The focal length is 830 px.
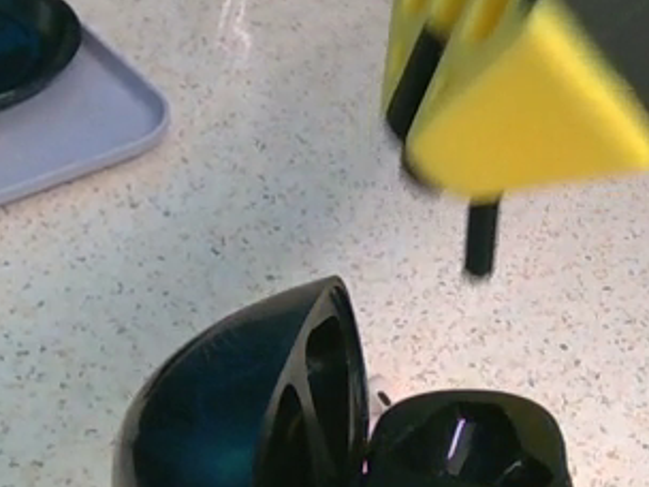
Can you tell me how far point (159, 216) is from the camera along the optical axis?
17.15 inches

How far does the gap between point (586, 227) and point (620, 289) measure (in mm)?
47

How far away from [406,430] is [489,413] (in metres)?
0.011

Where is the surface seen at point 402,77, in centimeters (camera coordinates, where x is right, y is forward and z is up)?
(1.4, 15.2, 3.0)

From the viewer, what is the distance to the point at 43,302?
1.283 ft

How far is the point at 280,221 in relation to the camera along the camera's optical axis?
0.437 metres

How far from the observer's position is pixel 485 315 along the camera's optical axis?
39.6 cm

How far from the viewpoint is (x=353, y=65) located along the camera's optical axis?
0.548m

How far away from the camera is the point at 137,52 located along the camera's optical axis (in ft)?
1.778

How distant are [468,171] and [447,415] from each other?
0.060 m

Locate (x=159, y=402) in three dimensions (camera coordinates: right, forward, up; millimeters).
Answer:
(-13, 68, -13)

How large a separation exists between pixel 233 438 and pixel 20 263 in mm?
369

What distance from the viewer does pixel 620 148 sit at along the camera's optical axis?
125mm

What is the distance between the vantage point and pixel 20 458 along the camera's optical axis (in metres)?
0.333

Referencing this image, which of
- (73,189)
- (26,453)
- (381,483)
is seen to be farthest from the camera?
(73,189)

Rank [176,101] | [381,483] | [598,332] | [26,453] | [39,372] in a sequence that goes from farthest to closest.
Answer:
[176,101]
[598,332]
[39,372]
[26,453]
[381,483]

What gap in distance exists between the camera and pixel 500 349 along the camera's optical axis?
380mm

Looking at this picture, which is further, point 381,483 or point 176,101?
point 176,101

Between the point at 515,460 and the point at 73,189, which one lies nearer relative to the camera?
the point at 515,460

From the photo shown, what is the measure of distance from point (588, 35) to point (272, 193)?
1.123ft

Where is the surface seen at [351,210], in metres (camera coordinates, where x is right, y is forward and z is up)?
(0.015, 0.446, 0.017)

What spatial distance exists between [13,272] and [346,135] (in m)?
0.193

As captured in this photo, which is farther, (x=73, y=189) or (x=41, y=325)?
(x=73, y=189)
